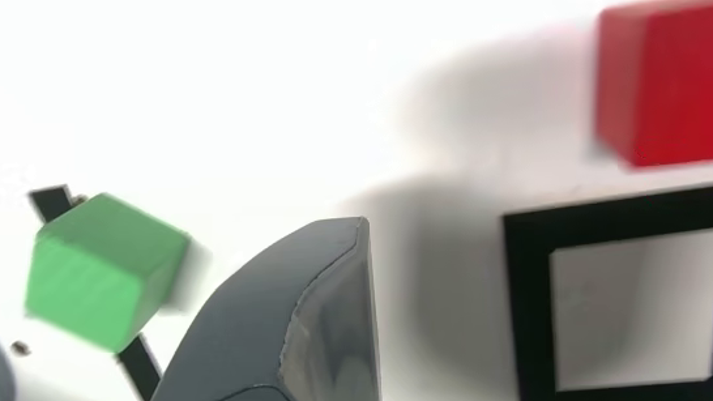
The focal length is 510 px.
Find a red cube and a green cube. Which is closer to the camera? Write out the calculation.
Red cube: pixel (694, 76), depth ≈ 13.0 cm
Green cube: pixel (99, 273), depth ≈ 17.9 cm
Comparison: 13.0 < 17.9
Closer to the camera: red cube
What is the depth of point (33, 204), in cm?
21.7
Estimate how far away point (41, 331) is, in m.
0.252
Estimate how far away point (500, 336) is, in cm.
21.7
